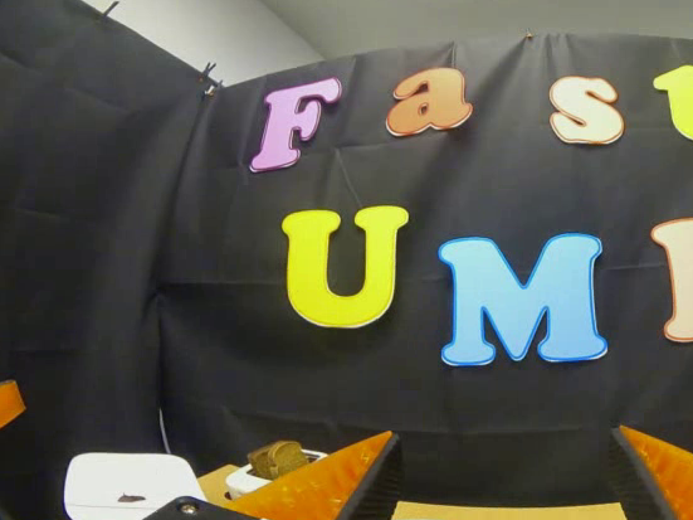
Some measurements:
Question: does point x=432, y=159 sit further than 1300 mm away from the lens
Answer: No

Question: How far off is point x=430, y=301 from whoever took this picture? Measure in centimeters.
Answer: It's 87.6 cm away.

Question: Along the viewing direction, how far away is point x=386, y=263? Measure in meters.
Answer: About 0.934 m.

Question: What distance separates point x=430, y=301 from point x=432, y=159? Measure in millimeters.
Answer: Estimated: 392 mm.

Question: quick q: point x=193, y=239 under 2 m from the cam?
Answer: Yes

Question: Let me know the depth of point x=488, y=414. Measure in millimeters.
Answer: That's 765 mm.

